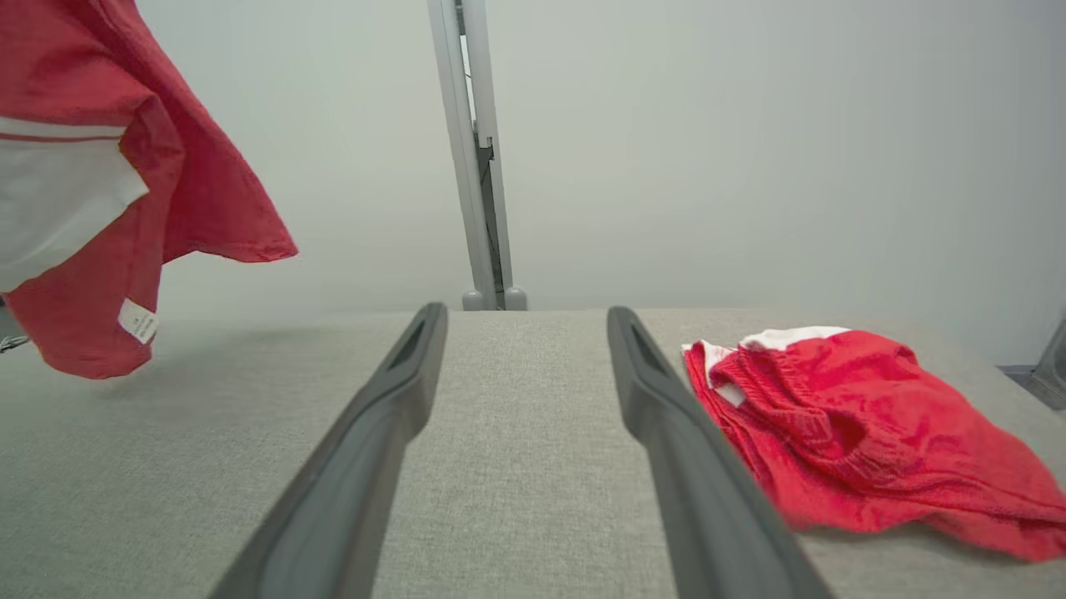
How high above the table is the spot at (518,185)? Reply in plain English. It's 7.3 centimeters up.
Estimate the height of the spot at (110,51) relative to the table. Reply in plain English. It's 25.1 centimeters up.
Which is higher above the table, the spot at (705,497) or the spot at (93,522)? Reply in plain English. The spot at (705,497) is higher.
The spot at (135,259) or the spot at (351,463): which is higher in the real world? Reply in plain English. It's the spot at (351,463).
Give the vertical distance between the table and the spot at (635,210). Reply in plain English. It's 2.4 centimeters up.
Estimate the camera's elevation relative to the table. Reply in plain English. It's 19.7 centimeters up.
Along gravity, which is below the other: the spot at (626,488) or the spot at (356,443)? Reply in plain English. The spot at (626,488) is lower.
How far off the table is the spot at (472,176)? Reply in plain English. Its height is 9.1 centimeters.
